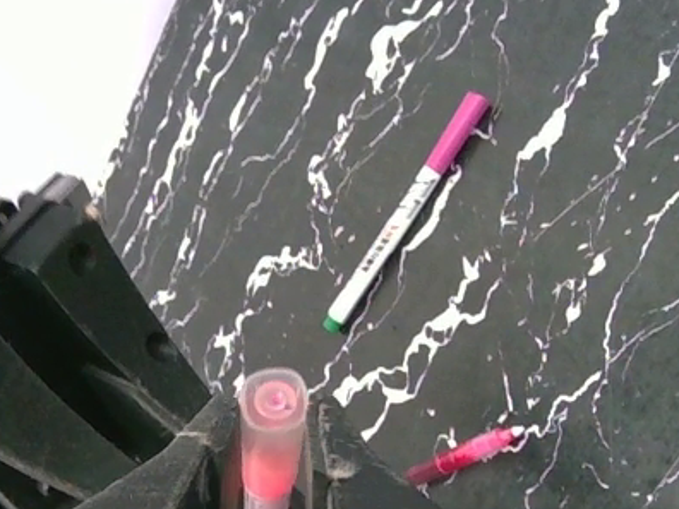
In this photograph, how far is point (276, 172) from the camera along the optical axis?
18.70 inches

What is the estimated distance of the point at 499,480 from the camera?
0.32 m

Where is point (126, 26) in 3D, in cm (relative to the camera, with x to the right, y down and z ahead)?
(-18.0, -19.0, 63.4)

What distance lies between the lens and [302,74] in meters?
0.48

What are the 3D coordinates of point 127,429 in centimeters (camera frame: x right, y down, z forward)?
(-5.8, 4.8, 19.8)

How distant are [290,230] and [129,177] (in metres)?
0.21

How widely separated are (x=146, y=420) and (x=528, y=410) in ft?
0.60

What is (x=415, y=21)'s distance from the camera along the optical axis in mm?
423

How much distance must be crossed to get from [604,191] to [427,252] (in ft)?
0.30

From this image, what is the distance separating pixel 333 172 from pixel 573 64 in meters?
0.15

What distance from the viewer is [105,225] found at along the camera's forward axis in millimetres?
616

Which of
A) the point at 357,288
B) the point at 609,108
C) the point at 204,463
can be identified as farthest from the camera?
the point at 357,288

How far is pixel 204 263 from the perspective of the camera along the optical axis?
50.6cm

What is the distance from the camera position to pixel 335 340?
15.97 inches

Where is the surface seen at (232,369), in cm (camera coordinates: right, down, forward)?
(-6.7, 7.2, 45.9)

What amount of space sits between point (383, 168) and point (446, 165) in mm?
47

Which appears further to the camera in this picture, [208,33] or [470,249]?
[208,33]

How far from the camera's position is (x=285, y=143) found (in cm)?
47.6

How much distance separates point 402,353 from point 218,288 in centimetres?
16.4

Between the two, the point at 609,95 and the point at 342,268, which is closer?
the point at 609,95

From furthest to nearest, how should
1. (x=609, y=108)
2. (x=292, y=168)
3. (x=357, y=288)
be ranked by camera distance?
(x=292, y=168) > (x=357, y=288) > (x=609, y=108)

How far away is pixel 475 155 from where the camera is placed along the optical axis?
0.37 m

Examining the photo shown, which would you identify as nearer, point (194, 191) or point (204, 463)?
point (204, 463)
